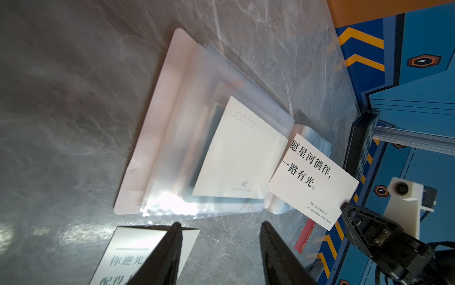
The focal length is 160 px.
Q1. From the fingertips, how would one move along the gripper's axes to arrive at the cream card near [133, 242]?
A1. Should be 7.9cm left, 5.2cm down and 2.6cm forward.

Q2. Is the white card near [310, 182] positioned less than 29cm from the arm's fingertips? Answer yes or no.
A2. Yes.

